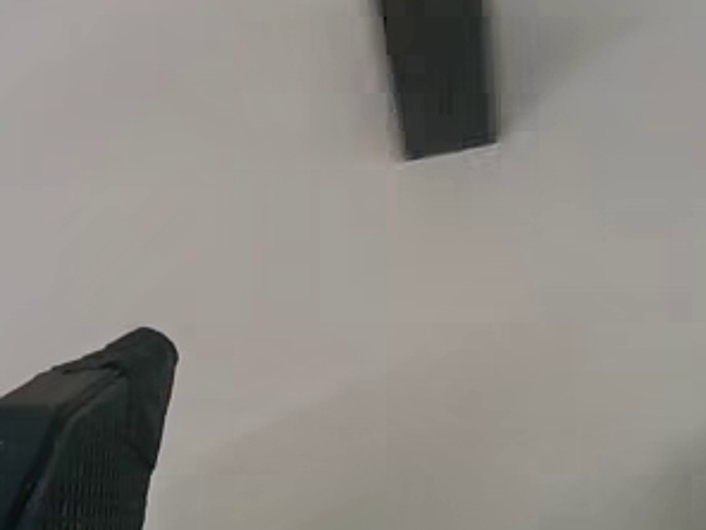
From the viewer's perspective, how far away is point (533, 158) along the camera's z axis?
166 mm

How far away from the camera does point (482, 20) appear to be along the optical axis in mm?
153

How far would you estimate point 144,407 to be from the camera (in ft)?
0.302

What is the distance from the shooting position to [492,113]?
16.6 cm

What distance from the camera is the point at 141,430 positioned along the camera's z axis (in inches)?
3.62

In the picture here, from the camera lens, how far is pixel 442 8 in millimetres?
151

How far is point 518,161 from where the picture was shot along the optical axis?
0.547 feet
